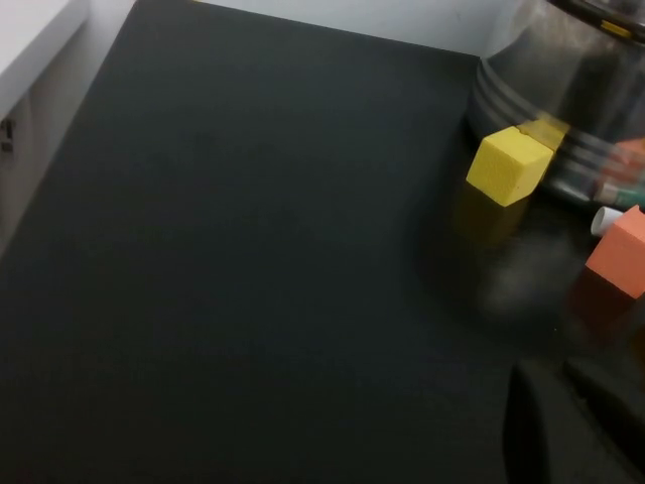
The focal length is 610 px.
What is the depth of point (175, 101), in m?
0.458
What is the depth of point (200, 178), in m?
0.389
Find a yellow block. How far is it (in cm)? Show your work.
Position in the image: (511, 161)
Opposite edges: (488, 196), (527, 135)
Size in the image = sqrt((527 - 488)^2 + (196 - 135)^2) = 72 px
True size: about 5.1 cm
Distance = focal length * true size / size in the image = 610 * 5.1 / 72 = 43.2 cm
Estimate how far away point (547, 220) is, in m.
0.432
